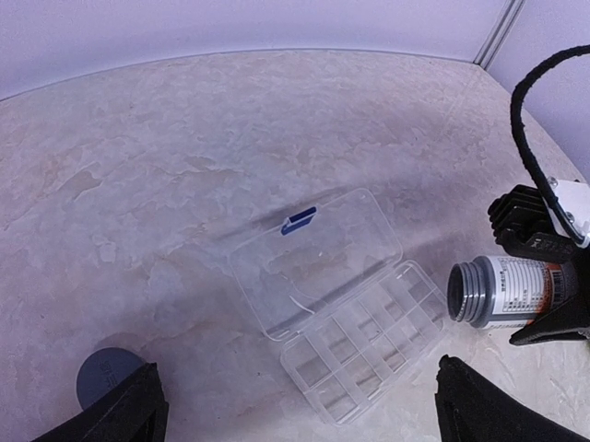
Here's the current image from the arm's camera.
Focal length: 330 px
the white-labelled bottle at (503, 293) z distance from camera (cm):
16.2
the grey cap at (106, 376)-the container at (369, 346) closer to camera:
grey cap
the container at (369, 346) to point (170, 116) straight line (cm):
28.2
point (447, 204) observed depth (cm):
31.4
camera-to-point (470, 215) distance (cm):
31.3
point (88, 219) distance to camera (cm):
22.4
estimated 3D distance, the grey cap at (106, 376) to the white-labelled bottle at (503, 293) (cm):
23.8
